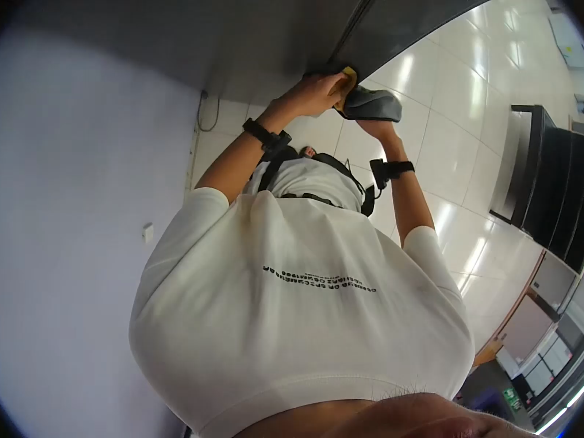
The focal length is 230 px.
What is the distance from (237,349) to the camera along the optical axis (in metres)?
0.156

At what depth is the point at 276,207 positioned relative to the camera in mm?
380

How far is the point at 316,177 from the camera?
1.503 feet

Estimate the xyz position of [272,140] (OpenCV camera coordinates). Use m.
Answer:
(-0.034, -0.138, 0.375)

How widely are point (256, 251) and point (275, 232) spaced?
0.124ft

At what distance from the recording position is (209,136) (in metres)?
1.378

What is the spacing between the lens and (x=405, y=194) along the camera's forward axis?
417mm

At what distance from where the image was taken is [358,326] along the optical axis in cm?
19.6

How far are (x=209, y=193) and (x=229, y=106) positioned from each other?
120.7 cm

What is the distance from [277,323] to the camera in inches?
7.34

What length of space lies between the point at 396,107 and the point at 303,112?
10.14 inches

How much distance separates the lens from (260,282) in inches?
8.75

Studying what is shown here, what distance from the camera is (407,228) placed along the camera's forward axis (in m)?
0.414

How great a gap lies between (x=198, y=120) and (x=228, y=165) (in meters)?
1.202

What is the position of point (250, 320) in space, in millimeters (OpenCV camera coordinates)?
(-37, 90, 184)

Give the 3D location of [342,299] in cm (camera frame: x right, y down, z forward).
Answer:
(5.5, 8.7, 22.9)

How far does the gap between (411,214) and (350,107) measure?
0.254m

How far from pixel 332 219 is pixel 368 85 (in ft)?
5.047
